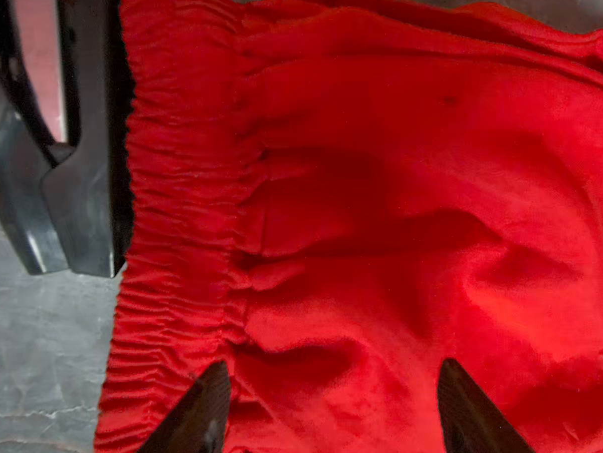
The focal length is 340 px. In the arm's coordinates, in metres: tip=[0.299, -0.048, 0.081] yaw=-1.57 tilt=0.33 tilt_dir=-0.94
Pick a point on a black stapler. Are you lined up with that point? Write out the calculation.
Black stapler: pixel (15, 5)
Where the gripper would land: (314, 335)
Offset right in the picture ≈ -0.078 m
Offset up in the picture ≈ 0.095 m
Picture right, in the arm's axes = (cos(yaw), sin(yaw)) = (cos(-1.57), sin(-1.57)) = (0.001, -1.000)
Picture up, in the arm's axes = (-sin(yaw), cos(yaw)) = (1.000, 0.001)
Move = offset right * picture right + offset up * picture up = -0.078 * (0.001, -1.000) + 0.095 * (1.000, 0.001) = (0.095, 0.078) m
Target = tip + move = (0.299, -0.048) + (0.095, 0.078) = (0.394, 0.030) m
Length of the move = sqrt(0.095^2 + 0.078^2) = 0.123 m
Lined up (within 0.02 m)? 0.123 >= 0.02, so no
